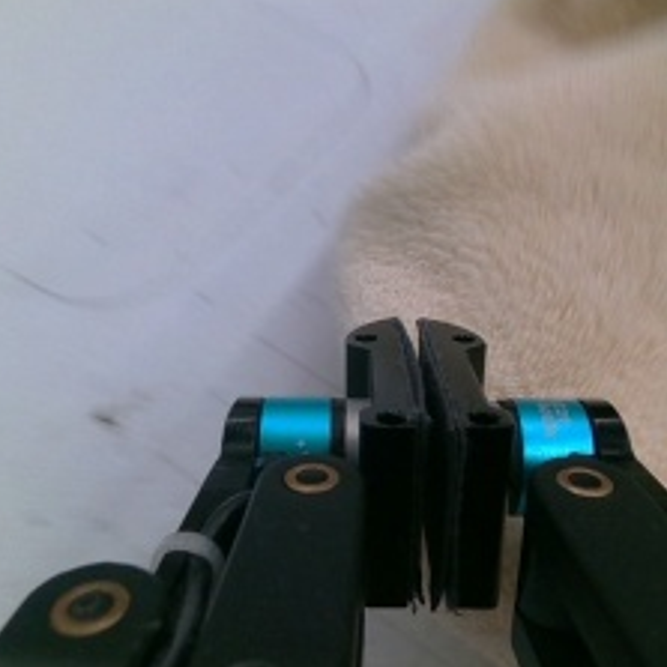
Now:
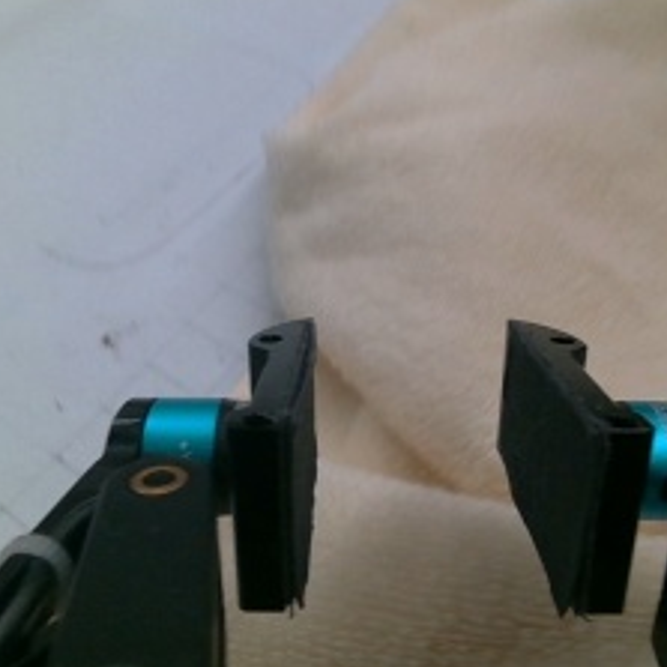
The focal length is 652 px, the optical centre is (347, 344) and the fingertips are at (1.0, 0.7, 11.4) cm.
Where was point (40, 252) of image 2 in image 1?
[7, 277]
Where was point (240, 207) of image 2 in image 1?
[278, 231]
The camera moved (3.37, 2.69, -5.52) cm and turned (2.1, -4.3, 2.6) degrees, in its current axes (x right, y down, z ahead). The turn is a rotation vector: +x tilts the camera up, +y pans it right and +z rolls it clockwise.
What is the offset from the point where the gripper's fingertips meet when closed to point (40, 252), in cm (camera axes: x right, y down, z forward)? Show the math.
Same point in image 1: (7, 277)
Lens distortion: small
Corrected for the turn = (7, 277) rotated by (-2.1, 4.3, -2.6) degrees = (66, 317)
Shift in y = 317 - 252 = 65 px
Pixels from centre = 317 - 344 = -27 px
Depth = (focal length · move down - pixels from centre · move ahead) / shift = (652 · 2.69 - (-27) · (-5.52)) / 65 = (1753.88 - 149.04) / 65 = 1604.84 / 65 = 24.7 cm
Right of the camera = (x - centre x) · depth / focal length = (40 - 347) · 24.7 / 652 = -11.6 cm
Down from the camera = (y - centre y) · depth / focal length = (252 - 344) · 24.7 / 652 = -3.5 cm
Offset = (right, down, depth) - fingertips = (-11.6, -3.5, 24.7) - (1.0, 0.7, 11.4) = (-12.6, -4.2, 13.3) cm
Between the fingers? no
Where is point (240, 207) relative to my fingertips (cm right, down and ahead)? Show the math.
Same point in image 1: (278, 231)
Lens distortion: small
Corrected for the turn = (278, 231) rotated by (-2.1, 4.3, -2.6) degrees = (323, 258)
Shift in x = 323 - 240 = 83 px
Pixels from centre = 323 - 347 = -24 px
Depth = (focal length · move right - pixels from centre · move ahead) / shift = (652 · 3.37 - (-24) · (-5.52)) / 83 = (2197.24 - 132.48) / 83 = 2064.76 / 83 = 24.9 cm
Right of the camera = (x - centre x) · depth / focal length = (240 - 347) · 24.9 / 652 = -4.1 cm
Down from the camera = (y - centre y) · depth / focal length = (207 - 344) · 24.9 / 652 = -5.2 cm
Offset = (right, down, depth) - fingertips = (-4.1, -5.2, 24.9) - (1.0, 0.7, 11.4) = (-5.1, -5.9, 13.5) cm
Between the fingers? no
